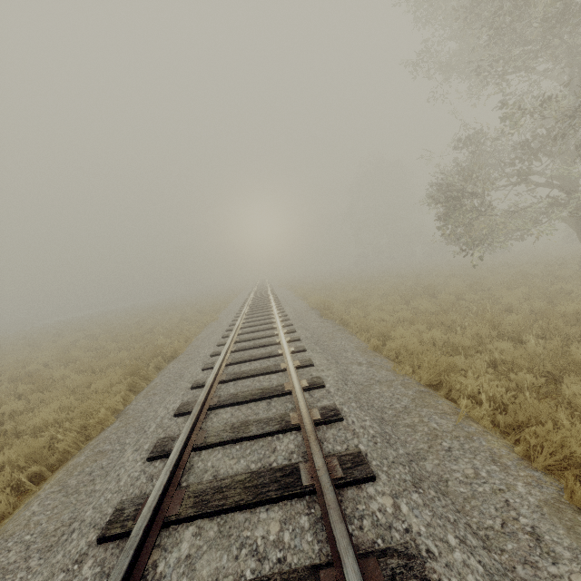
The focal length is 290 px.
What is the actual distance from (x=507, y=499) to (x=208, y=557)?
250cm

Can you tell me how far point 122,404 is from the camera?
6414 millimetres

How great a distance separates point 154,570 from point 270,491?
1.02 m

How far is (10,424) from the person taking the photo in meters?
6.64

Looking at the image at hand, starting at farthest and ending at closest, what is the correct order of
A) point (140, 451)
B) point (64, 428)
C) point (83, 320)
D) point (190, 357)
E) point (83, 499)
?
point (83, 320) > point (190, 357) > point (64, 428) > point (140, 451) > point (83, 499)

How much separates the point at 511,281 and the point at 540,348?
7276 millimetres

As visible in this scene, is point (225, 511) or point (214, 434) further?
point (214, 434)

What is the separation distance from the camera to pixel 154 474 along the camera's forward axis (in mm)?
3322

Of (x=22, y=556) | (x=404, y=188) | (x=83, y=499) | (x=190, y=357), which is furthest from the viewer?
(x=404, y=188)

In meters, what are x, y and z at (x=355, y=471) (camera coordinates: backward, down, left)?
(-2.79, 1.74, -0.62)

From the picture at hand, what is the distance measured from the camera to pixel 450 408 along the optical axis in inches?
163

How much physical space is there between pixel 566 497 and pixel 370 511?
1688mm

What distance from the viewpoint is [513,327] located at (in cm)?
692

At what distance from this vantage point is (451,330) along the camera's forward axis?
27.6 feet

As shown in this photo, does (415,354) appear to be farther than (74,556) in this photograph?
Yes

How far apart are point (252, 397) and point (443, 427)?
279 centimetres

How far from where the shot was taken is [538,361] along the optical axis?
17.9ft

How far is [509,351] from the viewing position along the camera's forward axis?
234 inches

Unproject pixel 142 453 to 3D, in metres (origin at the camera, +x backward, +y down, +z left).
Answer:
(-3.79, 2.12, 1.93)

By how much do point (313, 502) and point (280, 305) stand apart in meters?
13.2

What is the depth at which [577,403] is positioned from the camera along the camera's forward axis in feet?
12.5

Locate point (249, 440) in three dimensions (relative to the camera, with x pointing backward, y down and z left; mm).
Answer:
(-3682, 1904, 523)

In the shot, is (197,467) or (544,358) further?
(544,358)
